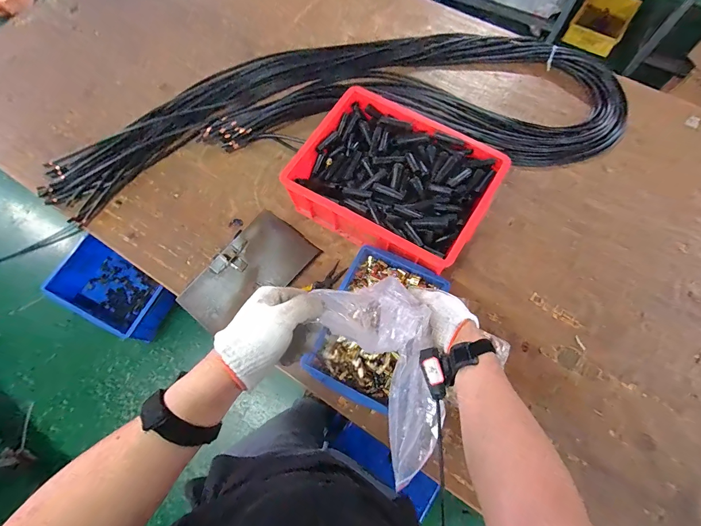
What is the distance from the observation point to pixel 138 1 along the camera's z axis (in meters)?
1.112

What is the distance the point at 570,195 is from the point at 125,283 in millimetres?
1807

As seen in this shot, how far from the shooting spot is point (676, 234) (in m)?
0.834

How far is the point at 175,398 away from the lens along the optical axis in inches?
12.97

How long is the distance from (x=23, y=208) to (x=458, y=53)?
6.975 ft

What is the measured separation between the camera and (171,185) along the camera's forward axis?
35.36 inches

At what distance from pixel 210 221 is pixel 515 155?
32.02 inches

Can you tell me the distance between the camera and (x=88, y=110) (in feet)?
3.170

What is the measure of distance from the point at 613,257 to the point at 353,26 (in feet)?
3.304

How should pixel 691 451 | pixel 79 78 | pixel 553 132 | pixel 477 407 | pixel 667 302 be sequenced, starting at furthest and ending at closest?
1. pixel 79 78
2. pixel 553 132
3. pixel 667 302
4. pixel 691 451
5. pixel 477 407

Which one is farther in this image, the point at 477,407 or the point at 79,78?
the point at 79,78

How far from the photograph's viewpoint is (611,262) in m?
0.811

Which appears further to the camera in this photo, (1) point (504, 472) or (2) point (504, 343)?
(2) point (504, 343)

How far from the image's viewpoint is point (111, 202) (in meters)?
0.874

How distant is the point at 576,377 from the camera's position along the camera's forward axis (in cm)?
72.1

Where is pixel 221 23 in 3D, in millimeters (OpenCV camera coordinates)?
(-424, -788, 1105)

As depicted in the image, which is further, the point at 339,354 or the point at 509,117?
the point at 509,117

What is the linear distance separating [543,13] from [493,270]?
2216mm

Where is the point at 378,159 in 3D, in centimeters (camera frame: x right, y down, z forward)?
(6.4, -23.1, 75.2)

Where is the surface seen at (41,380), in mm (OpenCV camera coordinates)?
(-1379, 524, 1499)

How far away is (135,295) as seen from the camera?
158.1cm

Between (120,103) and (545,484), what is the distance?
1.312 meters

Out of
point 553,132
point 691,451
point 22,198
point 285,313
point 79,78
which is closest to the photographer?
point 285,313
